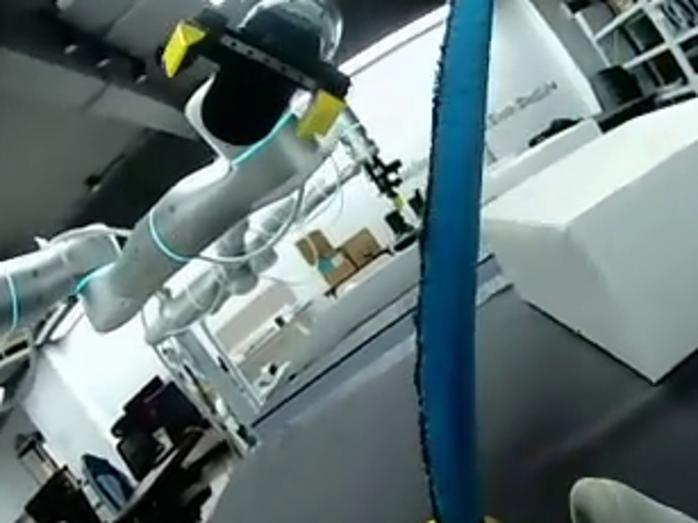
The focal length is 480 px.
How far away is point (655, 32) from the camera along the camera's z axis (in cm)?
344.0

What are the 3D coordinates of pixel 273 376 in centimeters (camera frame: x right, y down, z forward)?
(-44.1, 63.3, 265.6)

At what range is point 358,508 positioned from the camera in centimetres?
43.7

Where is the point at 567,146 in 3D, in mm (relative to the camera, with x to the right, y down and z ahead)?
(604, -352, 1250)

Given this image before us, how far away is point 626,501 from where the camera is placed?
88mm

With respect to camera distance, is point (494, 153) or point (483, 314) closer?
point (483, 314)

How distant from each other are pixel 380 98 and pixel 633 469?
15.786ft

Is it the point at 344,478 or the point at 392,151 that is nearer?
the point at 344,478

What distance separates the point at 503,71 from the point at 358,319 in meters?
3.94

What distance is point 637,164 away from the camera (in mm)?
304

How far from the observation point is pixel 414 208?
392.0cm

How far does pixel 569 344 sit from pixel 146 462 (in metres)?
4.73

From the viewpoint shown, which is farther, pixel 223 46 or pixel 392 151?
pixel 392 151

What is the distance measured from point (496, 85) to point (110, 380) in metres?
5.39

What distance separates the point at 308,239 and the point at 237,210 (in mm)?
4007

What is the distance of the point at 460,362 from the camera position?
77mm

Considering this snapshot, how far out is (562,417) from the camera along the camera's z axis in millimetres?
337

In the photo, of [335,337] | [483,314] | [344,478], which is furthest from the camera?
[335,337]

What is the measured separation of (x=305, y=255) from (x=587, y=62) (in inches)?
136.04

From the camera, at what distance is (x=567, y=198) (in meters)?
0.35

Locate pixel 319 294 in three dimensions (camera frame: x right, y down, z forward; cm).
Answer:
(-29.0, 31.4, 467.1)

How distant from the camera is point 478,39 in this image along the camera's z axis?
3.15 inches

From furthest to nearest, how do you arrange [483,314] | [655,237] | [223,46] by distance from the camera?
[483,314] > [223,46] > [655,237]
